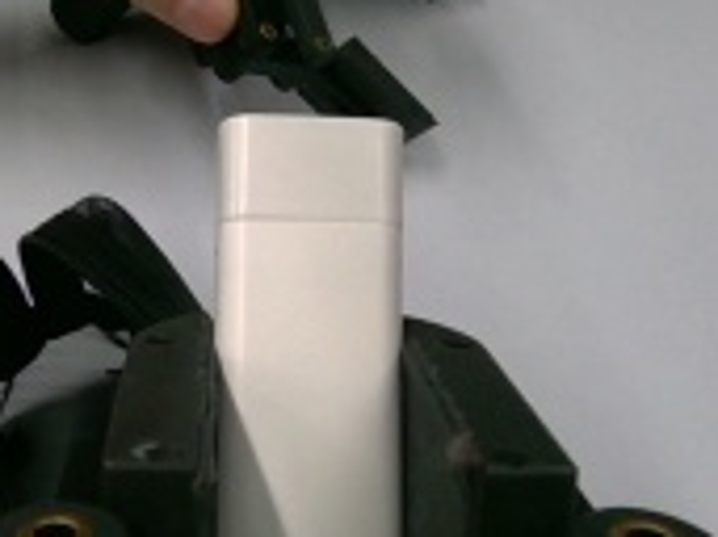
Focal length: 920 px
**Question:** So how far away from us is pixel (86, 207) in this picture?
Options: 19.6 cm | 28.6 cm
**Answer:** 19.6 cm

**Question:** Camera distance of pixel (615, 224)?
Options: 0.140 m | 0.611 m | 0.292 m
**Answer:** 0.292 m

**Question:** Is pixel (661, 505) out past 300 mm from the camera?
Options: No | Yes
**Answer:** No

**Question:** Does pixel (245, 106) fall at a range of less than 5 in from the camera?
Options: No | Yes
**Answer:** No

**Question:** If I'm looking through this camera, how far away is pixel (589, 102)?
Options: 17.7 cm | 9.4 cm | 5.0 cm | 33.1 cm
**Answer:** 33.1 cm

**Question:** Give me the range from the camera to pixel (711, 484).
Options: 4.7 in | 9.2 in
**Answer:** 9.2 in

